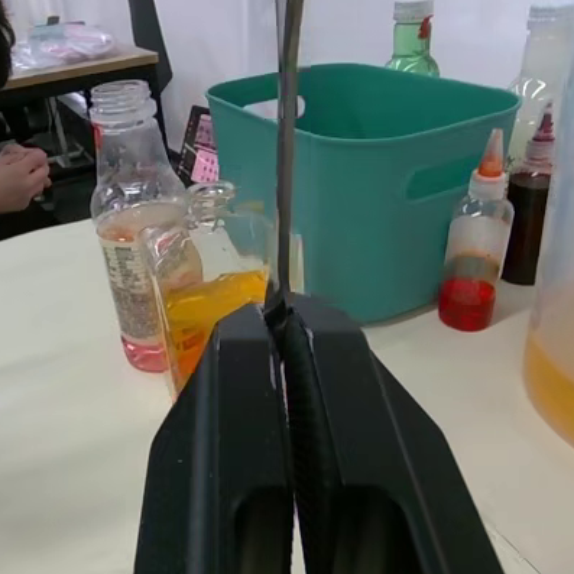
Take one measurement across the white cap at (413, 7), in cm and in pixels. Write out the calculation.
Actual size ≈ 4.0 cm
Opposite edges: (395, 7), (433, 7)
Apparent size = 433 − 395 = 38 px
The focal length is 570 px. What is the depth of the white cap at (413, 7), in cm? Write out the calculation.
Depth = focal length × actual size ÷ apparent size = 570 × 4.0 ÷ 38 = 60.0 cm
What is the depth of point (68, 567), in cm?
28.4
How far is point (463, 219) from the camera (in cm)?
41.6
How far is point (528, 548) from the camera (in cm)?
27.4
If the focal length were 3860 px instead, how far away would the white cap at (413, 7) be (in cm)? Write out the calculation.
Depth = focal length × actual size ÷ apparent size = 3860 × 4.0 ÷ 38 = 406.3 cm
